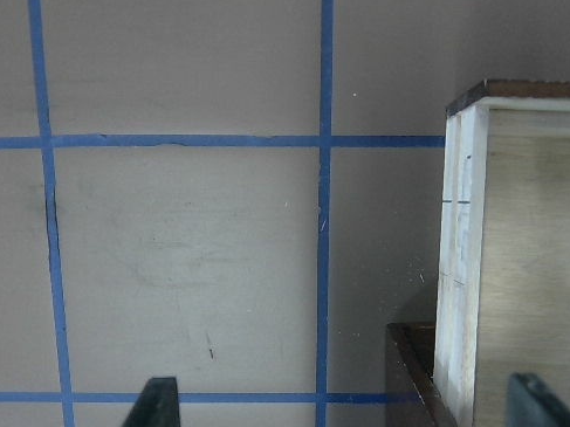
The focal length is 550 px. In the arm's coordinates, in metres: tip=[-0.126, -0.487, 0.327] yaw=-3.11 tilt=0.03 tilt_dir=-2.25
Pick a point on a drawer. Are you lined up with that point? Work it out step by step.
Drawer: at (465, 261)
Spot straight below the gripper: (317, 223)
Offset right in the picture ≈ 0.084 m
Offset up in the picture ≈ -0.002 m
Picture right, in the arm's axes = (cos(yaw), sin(yaw)) = (cos(-3.11), sin(-3.11)) = (-1.000, -0.032)
Picture up, in the arm's axes = (-sin(yaw), cos(yaw)) = (0.032, -1.000)
Move = offset right × picture right + offset up × picture up = 0.084 × (-1.000, -0.032) + (-0.002) × (0.032, -1.000) = (-0.084, -0.001) m
New position = tip + move = (-0.126, -0.487) + (-0.084, -0.001) = (-0.210, -0.488) m
Length of the move = √((-0.084)² + (-0.001)²) = 0.084 m
Lined up (within 0.02 m)? 0.084 ≥ 0.02, so no
